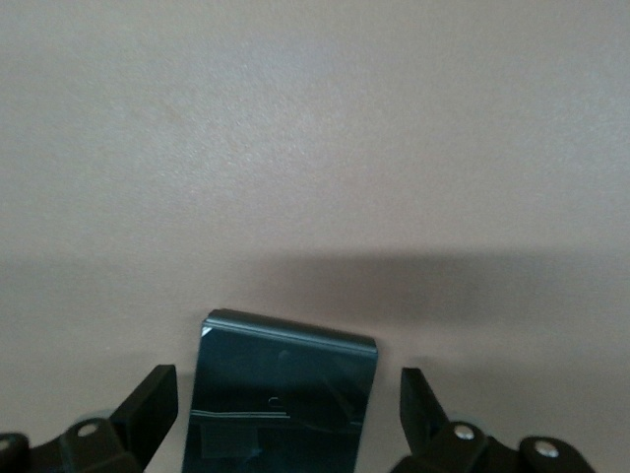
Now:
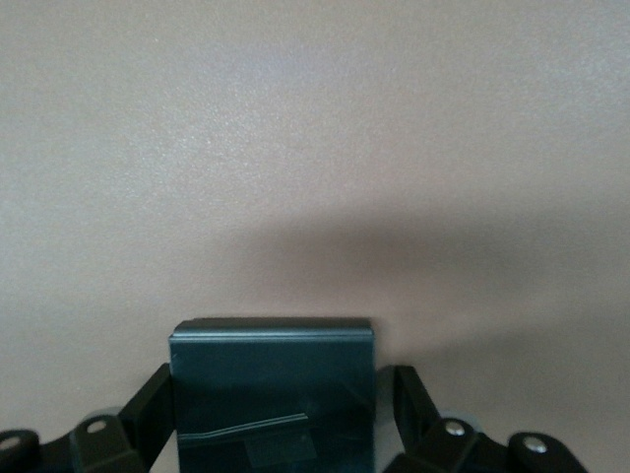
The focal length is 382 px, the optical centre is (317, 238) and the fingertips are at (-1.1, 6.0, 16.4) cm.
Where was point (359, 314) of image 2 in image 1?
[366, 333]
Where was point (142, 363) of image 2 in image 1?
[169, 338]
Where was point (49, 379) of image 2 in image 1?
[84, 335]
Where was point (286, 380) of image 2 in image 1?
[296, 378]
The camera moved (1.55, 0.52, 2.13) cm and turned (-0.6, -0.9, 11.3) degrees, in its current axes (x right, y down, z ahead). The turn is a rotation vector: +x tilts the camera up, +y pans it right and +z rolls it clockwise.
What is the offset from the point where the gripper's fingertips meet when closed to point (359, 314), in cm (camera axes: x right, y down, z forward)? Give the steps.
Same point in image 1: (366, 333)
Lens distortion: small
Without the rotation = (366, 333) rotated by (0.6, 0.9, -11.3) degrees = (389, 317)
Disparity in x = 389 - 359 = 30 px
Pixels from centre = 389 - 317 = 72 px
Depth = (focal length · move right - pixels from centre · move ahead) / disparity = (382 · 1.55 - 72 · 2.13) / 30 = (592.1 - 153.36) / 30 = 438.74 / 30 = 14.6 cm
Right of the camera = (x - centre x) · depth / focal length = (359 - 317) · 14.6 / 382 = 1.6 cm
Down from the camera = (y - centre y) · depth / focal length = (314 - 238) · 14.6 / 382 = 2.9 cm
From the fingertips = (right, down, depth) - fingertips = (1.6, 2.9, 14.6) - (-1.1, 6.0, 16.4) = (2.7, -3.1, -1.8) cm
Between the fingers? no
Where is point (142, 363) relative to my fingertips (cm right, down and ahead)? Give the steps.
Same point in image 1: (169, 338)
Lens distortion: small
Without the rotation = (169, 338) rotated by (0.6, 0.9, -11.3) degrees = (198, 359)
Disparity in x = 198 - 142 = 56 px
Pixels from centre = 198 - 317 = -119 px
Depth = (focal length · move right - pixels from centre · move ahead) / disparity = (382 · 1.55 - (-119) · 2.13) / 56 = (592.1 - (-253.47)) / 56 = 845.57 / 56 = 15.1 cm
Right of the camera = (x - centre x) · depth / focal length = (142 - 317) · 15.1 / 382 = -6.9 cm
Down from the camera = (y - centre y) · depth / focal length = (363 - 238) · 15.1 / 382 = 4.9 cm
From the fingertips = (right, down, depth) - fingertips = (-6.9, 4.9, 15.1) - (-1.1, 6.0, 16.4) = (-5.8, -1.1, -1.3) cm
Between the fingers? no
